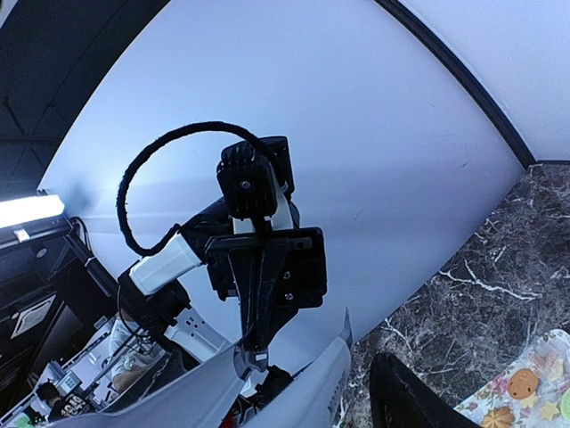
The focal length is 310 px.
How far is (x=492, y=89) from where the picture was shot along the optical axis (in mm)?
534

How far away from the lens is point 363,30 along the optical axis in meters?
0.598

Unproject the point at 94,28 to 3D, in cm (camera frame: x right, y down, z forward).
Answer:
(-179.9, -184.4, 226.1)

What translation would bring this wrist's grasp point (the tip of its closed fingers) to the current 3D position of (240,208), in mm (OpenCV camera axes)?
(-28, -57, 133)

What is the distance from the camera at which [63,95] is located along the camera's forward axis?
8.229 feet

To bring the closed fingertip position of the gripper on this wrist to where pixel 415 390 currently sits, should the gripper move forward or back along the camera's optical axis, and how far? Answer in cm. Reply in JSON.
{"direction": "back", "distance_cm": 2.8}

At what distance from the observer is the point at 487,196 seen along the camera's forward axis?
61.3 cm

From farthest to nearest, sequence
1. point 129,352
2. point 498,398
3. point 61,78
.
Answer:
point 61,78
point 129,352
point 498,398

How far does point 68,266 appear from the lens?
2.528 ft

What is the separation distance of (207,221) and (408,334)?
438 millimetres

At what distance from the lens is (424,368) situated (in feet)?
1.355

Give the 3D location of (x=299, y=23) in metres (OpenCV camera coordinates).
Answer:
(0.053, -0.441, 0.612)

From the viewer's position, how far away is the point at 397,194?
2.111ft

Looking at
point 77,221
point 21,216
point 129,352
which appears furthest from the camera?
point 129,352

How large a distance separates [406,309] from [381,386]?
583 mm

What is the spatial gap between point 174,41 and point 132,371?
1.152 meters

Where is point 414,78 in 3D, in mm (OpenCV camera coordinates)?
(315, -309, 602)

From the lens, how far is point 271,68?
636 millimetres

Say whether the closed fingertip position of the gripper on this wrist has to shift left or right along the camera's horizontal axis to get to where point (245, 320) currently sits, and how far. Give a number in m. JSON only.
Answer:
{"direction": "left", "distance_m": 0.021}

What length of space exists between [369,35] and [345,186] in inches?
14.23

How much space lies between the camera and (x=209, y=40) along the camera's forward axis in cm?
64.0

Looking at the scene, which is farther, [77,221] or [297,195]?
[77,221]

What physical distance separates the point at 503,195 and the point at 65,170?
1183 millimetres

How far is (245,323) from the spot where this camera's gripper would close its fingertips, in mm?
102

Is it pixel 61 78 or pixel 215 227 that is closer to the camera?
pixel 215 227

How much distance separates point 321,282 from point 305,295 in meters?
0.018

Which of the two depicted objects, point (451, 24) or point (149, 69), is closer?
point (451, 24)
